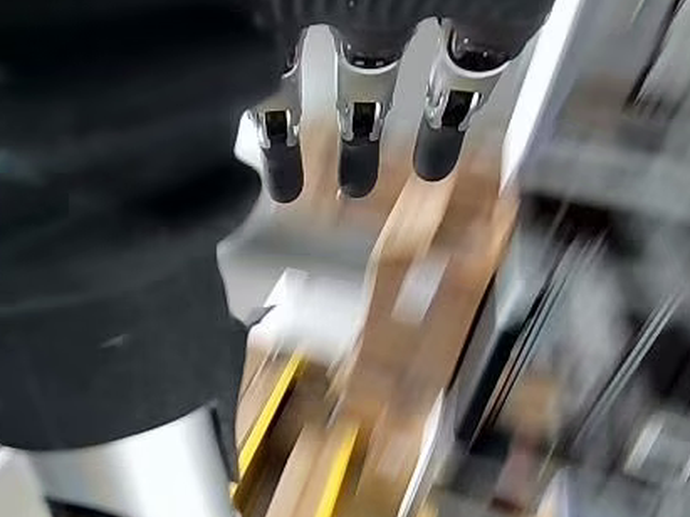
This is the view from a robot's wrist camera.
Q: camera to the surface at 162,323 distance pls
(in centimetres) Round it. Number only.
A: 7
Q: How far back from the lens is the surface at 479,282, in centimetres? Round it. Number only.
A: 134
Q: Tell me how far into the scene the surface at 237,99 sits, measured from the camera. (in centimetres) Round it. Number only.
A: 6
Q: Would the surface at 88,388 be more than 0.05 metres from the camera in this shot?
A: Yes
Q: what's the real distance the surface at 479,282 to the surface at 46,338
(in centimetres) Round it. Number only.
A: 133
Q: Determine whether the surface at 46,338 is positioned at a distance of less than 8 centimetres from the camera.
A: Yes
